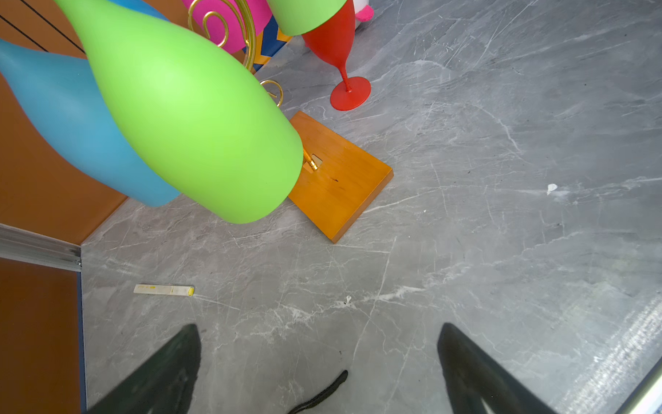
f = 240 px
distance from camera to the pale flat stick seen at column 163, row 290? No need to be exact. Roughly 0.39 m.
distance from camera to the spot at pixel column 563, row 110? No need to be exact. Roughly 0.30 m.
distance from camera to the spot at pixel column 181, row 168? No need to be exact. Roughly 0.12 m.
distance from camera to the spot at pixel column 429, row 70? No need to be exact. Roughly 0.39 m.
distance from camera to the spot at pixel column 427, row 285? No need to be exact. Roughly 0.28 m.
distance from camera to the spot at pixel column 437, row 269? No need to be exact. Roughly 0.28 m.
